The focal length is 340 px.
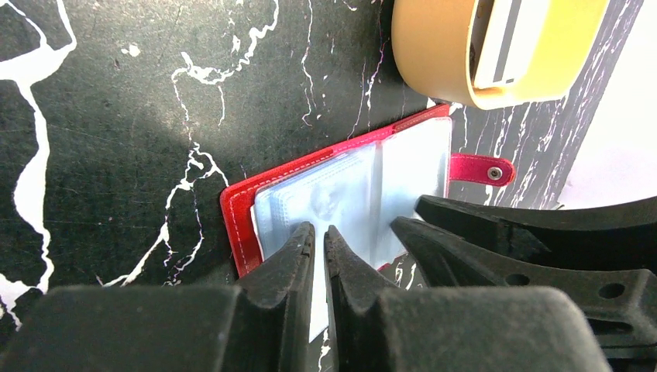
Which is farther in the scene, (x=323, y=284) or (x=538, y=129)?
(x=538, y=129)

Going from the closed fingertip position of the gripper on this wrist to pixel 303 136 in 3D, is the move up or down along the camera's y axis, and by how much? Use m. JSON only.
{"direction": "up", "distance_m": 0.041}

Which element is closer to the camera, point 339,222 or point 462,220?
point 339,222

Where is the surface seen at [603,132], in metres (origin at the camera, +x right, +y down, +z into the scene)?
(0.487, -0.098, 0.573)

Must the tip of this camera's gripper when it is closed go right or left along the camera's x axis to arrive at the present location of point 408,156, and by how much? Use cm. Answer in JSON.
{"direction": "right", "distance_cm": 5.1}

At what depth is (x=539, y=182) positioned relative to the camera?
475mm

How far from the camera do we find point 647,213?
0.135 metres

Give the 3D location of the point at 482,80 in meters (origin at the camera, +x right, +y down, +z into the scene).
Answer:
(0.090, -0.061, 0.187)

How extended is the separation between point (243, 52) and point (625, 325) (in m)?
0.152

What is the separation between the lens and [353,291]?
74mm

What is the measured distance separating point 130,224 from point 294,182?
2.44 inches

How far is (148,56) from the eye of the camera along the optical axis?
0.095m

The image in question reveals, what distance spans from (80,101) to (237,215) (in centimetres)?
6.4

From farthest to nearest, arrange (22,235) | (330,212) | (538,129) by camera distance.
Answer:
(538,129)
(330,212)
(22,235)

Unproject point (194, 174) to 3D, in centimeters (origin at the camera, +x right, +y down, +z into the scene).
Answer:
(-4.5, -0.5, 11.9)

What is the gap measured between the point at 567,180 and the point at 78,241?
29.94 inches

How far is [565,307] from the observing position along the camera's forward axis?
32 millimetres

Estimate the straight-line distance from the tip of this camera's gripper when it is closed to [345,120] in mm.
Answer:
54

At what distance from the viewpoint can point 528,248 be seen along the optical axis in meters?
0.171

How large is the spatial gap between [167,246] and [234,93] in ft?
0.198

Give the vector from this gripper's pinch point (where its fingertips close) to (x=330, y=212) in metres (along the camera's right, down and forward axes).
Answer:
(0.006, -0.007, 0.010)

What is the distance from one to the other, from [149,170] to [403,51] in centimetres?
11.6

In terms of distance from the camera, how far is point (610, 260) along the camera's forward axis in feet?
0.479

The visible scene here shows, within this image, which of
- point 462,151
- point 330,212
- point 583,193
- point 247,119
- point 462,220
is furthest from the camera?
point 583,193

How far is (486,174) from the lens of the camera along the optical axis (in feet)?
0.774

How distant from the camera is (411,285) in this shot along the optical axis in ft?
0.948

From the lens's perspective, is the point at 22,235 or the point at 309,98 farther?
the point at 309,98
